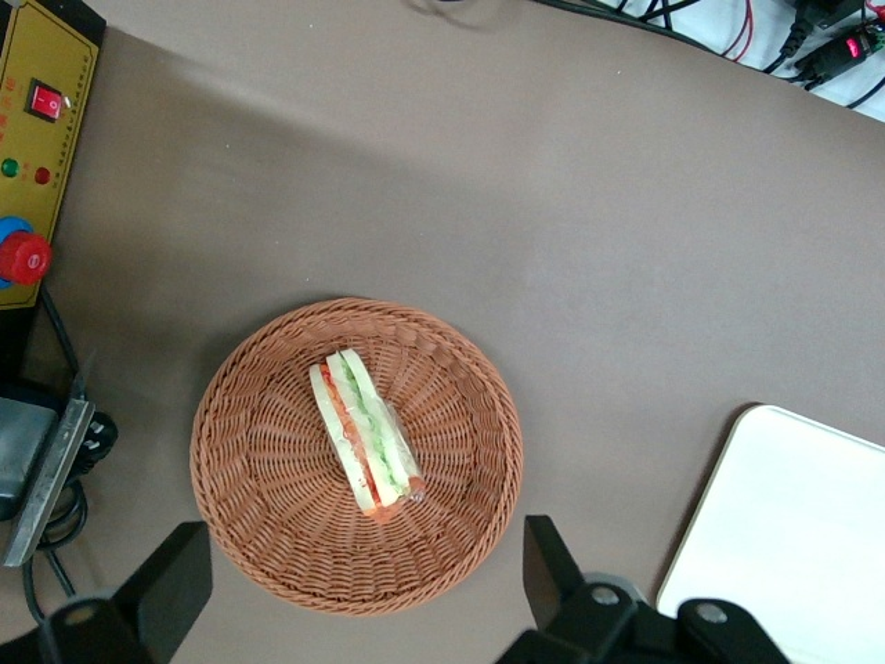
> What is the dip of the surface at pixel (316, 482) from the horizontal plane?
5°
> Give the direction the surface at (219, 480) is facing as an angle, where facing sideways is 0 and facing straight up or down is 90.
30°
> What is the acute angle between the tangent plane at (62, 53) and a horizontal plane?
87°
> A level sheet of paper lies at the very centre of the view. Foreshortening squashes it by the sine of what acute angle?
83°
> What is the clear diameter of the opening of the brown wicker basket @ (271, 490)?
275 mm
